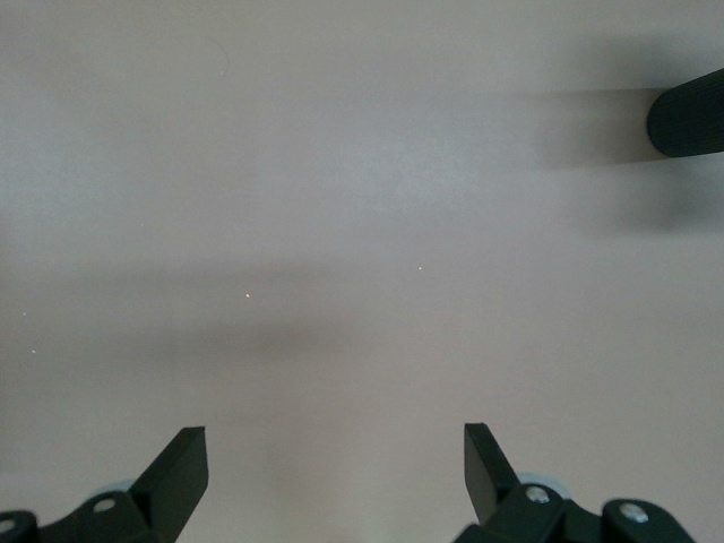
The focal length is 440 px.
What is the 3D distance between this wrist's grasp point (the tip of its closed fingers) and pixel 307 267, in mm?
457

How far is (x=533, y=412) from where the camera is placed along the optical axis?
65.4 cm

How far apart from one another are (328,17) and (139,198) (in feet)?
1.14

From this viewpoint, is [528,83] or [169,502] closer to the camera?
[169,502]

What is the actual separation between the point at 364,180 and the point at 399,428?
14.35 inches

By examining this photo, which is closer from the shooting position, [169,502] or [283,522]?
[169,502]

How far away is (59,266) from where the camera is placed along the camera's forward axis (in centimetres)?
59.9

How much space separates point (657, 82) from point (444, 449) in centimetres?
60.0

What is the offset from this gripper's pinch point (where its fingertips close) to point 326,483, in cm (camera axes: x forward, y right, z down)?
(49.5, -4.7, 25.9)

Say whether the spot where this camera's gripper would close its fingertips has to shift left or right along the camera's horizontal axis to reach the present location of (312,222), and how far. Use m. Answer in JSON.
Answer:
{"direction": "left", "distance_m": 0.061}

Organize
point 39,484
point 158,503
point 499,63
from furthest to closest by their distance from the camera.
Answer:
point 39,484 > point 499,63 > point 158,503

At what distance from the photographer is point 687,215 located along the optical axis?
0.62 metres

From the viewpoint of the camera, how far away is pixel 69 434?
634 mm

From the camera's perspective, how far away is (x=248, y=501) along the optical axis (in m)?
0.66

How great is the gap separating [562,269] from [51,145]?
720 millimetres

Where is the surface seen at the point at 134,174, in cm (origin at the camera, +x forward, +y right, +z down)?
(58.5, -31.0, -13.3)

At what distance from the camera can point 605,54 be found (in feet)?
1.91

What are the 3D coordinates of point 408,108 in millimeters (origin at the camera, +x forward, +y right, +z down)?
(585, 59, -221)

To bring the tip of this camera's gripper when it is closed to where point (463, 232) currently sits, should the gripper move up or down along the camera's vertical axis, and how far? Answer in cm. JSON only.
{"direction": "up", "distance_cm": 11.7}

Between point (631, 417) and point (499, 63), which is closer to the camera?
point (499, 63)

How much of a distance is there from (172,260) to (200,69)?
0.26m

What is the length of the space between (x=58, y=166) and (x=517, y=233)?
63.2 cm

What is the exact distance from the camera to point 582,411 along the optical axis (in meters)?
0.66

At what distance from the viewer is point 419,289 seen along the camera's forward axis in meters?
0.62

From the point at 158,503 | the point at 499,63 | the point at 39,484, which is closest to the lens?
the point at 158,503

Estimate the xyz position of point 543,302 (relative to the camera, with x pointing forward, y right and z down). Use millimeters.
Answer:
(630, 258, 42)

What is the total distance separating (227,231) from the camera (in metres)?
0.60
